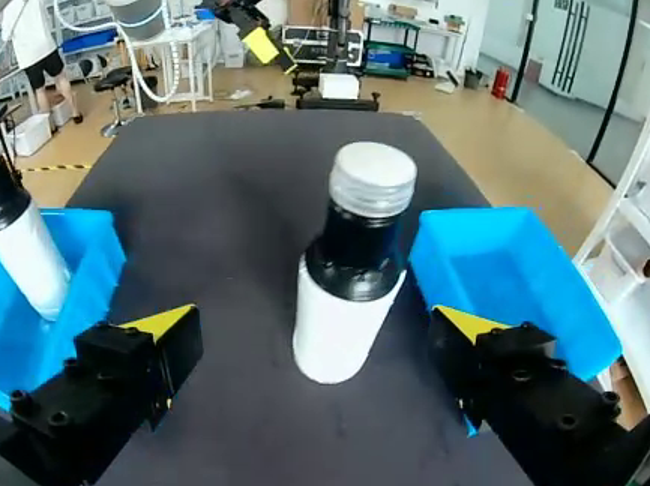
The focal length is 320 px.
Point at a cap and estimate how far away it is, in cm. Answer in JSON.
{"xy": [371, 176], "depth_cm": 14.1}
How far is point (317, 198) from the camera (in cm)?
45.0
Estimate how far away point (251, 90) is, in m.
2.939
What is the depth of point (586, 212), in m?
1.853
